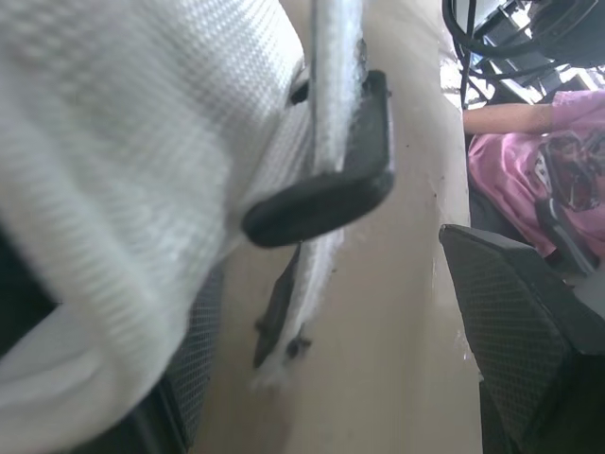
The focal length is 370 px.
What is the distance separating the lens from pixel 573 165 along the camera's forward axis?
834mm

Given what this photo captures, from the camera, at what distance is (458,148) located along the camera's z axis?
27.2 cm

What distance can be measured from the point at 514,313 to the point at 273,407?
0.062m

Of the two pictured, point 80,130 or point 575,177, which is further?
point 575,177

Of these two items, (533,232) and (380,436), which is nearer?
(380,436)

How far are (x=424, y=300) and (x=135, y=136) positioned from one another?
13.2cm

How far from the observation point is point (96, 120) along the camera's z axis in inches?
2.40

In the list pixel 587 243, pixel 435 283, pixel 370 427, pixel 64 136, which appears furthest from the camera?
pixel 587 243

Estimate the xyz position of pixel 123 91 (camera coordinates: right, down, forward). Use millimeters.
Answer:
(-31, -23, 62)

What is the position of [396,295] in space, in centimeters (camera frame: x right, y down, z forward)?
(3.6, 2.8, 14.8)

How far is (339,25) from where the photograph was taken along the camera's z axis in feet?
0.202

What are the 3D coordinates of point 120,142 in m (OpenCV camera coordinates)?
(-0.032, -0.014, 0.064)

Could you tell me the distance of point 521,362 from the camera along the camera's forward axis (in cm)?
6.6

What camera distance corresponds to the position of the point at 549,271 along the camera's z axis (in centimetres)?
6.9

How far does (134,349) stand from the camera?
6.5 cm

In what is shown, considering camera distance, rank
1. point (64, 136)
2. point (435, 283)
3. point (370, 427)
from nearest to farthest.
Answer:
point (64, 136) < point (370, 427) < point (435, 283)

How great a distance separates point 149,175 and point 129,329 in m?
0.027

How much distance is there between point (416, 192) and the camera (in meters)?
0.203

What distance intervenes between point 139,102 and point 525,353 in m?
0.081

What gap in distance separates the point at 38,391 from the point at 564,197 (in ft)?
3.240

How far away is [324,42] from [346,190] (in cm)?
2.5

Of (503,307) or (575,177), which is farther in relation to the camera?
(575,177)

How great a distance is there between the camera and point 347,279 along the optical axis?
0.445 ft
